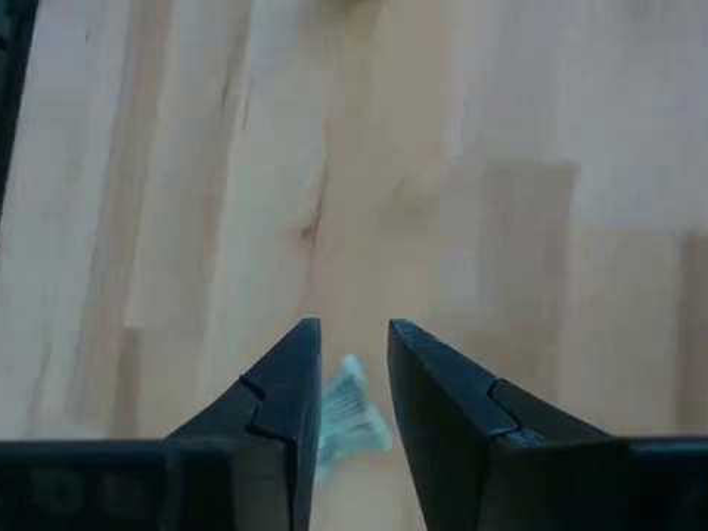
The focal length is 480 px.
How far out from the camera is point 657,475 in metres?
0.038

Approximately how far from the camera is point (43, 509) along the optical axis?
0.035 metres

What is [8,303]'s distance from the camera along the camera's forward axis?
0.767 feet

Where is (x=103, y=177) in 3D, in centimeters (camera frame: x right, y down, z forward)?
(-12.1, -4.2, 22.3)

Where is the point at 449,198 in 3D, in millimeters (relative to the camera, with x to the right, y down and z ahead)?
(33, -24, 172)

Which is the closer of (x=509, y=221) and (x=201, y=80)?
(x=509, y=221)

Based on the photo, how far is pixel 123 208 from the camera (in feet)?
0.712

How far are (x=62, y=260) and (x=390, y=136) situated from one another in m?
0.169

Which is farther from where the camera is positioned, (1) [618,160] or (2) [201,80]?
(2) [201,80]

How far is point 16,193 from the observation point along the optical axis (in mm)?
240

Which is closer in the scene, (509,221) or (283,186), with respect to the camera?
(509,221)

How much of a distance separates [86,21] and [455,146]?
206mm

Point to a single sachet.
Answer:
(348,410)

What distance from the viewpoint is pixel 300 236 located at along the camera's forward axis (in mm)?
188

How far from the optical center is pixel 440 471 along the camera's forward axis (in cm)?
7.7

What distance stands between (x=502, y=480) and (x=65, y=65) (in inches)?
11.07

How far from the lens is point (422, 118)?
0.178m

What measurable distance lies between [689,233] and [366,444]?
120mm
